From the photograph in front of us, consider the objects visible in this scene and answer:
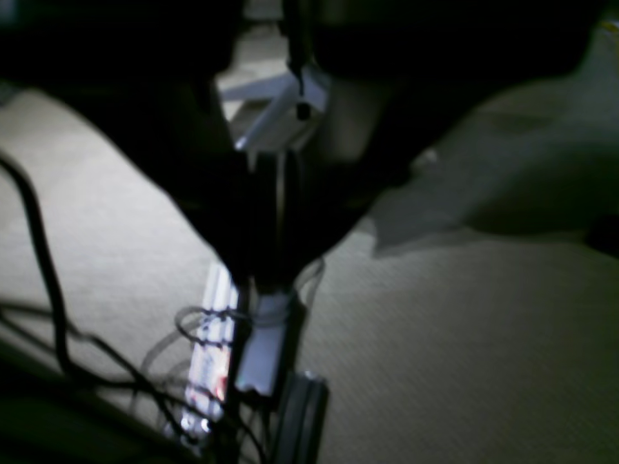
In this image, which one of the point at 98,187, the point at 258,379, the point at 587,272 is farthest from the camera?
the point at 98,187

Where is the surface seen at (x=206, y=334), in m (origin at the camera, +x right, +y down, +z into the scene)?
(-0.197, 0.198, 0.619)

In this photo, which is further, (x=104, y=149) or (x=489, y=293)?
(x=104, y=149)

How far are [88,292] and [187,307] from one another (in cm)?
24.9

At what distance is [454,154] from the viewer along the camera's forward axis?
38.60 inches

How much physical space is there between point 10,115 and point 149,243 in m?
1.128

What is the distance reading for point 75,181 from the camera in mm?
1005

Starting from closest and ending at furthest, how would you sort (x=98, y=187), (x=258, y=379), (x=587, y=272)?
(x=258, y=379) < (x=587, y=272) < (x=98, y=187)

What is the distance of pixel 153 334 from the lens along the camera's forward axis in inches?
26.00

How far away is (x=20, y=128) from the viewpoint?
4.112 ft

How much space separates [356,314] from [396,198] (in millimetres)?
349

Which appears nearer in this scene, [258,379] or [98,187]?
[258,379]

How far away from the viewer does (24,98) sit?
4.715 feet

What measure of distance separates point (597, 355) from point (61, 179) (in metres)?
1.377

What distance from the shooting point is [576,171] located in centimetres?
90.9

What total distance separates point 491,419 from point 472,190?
514 mm

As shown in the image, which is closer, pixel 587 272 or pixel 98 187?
pixel 587 272

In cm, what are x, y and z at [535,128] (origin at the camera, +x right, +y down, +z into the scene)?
(61.3, -28.5, 103.0)

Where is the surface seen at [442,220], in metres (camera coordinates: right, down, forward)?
(0.308, -0.025, 0.827)

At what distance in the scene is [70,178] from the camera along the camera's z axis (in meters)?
1.017

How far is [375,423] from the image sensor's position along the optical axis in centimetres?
57.1

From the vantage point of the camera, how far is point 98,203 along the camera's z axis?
0.929 metres

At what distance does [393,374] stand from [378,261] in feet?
0.759
